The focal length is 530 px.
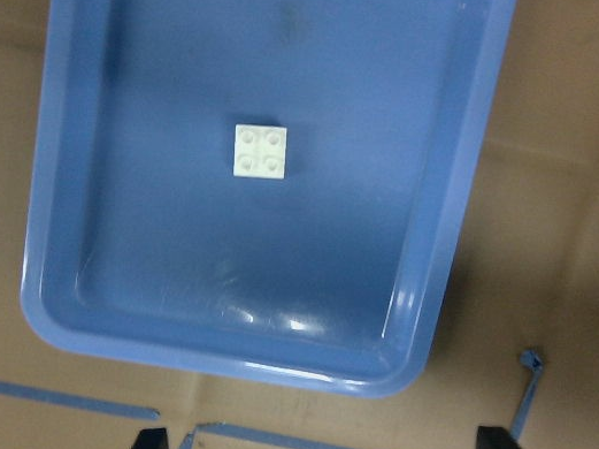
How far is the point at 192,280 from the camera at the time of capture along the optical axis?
379 mm

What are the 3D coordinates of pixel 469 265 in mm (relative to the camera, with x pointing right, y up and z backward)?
(126, -30, -398)

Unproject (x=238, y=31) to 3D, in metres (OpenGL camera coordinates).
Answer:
(-0.040, 0.127, -0.357)

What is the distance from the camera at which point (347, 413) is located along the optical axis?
0.410 meters

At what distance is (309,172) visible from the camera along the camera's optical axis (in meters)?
0.374

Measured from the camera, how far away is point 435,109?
1.223 feet

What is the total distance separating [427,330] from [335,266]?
0.078 meters

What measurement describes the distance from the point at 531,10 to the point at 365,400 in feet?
0.994

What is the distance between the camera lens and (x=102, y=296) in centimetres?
37.4

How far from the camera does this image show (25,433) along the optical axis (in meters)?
0.398

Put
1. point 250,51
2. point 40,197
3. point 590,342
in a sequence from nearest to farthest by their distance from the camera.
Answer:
point 40,197, point 250,51, point 590,342

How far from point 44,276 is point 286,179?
0.566 feet

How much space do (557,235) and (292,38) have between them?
0.239 metres

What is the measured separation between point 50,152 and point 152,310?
0.127 metres

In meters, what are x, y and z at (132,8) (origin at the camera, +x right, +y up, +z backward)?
(-0.109, 0.141, -0.351)

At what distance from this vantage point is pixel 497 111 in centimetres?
38.1

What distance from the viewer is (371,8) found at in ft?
1.186

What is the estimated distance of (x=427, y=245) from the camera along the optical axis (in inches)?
14.34

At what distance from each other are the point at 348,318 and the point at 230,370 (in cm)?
9.7

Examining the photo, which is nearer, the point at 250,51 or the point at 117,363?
the point at 250,51

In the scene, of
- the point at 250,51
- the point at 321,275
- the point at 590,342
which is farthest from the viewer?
the point at 590,342

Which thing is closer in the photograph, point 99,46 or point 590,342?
point 99,46
